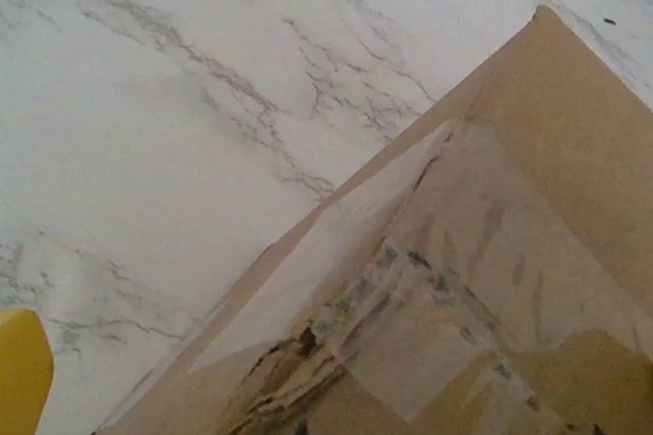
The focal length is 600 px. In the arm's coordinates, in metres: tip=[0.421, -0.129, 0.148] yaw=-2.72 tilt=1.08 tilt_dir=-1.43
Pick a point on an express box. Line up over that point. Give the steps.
Express box: pixel (545, 257)
Where the gripper would land: (350, 347)
Offset right in the image ≈ 0.021 m
Offset up in the image ≈ 0.011 m
Image right, in the arm's axes = (cos(yaw), sin(yaw)) = (cos(-2.72), sin(-2.72)) = (-0.912, -0.409)
Image up, in the arm's axes = (-sin(yaw), cos(yaw)) = (0.409, -0.912)
Move = offset right · image right + offset up · image up = 0.021 · (-0.912, -0.409) + 0.011 · (0.409, -0.912) = (-0.015, -0.019) m
Goal = tip + move = (0.421, -0.129) + (-0.015, -0.019) = (0.406, -0.148) m
Distance to move = √((-0.015)² + (-0.019)²) = 0.024 m
Lined up already (within 0.02 m)? 0.024 ≥ 0.02, so no
